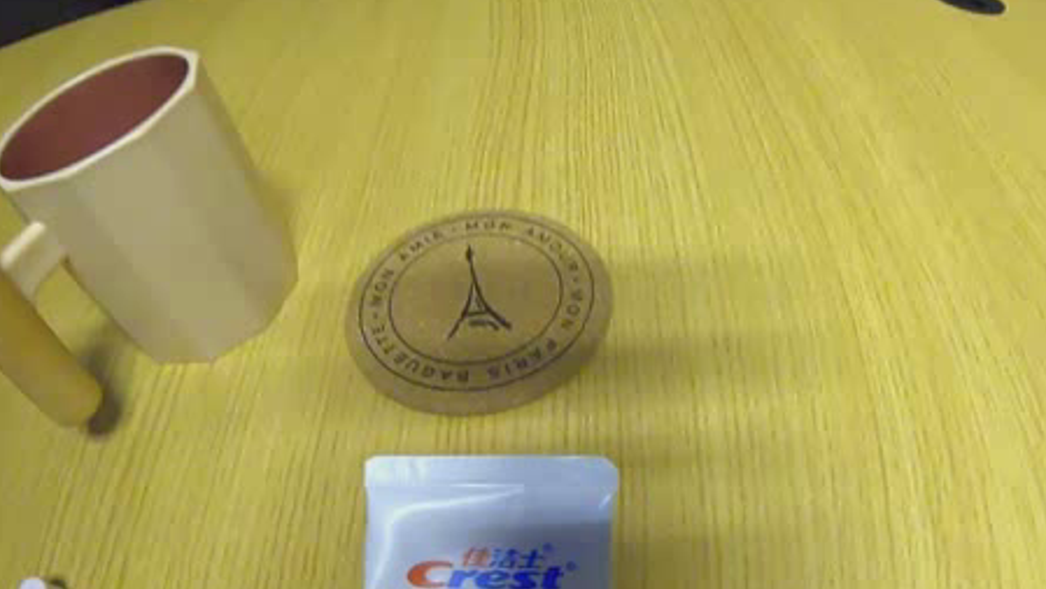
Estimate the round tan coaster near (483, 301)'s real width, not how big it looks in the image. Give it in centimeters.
9.0cm

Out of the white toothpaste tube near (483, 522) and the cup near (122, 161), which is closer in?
the white toothpaste tube

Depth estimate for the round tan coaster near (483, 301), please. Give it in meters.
0.255m

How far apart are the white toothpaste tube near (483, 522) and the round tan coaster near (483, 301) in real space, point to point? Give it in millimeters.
135mm

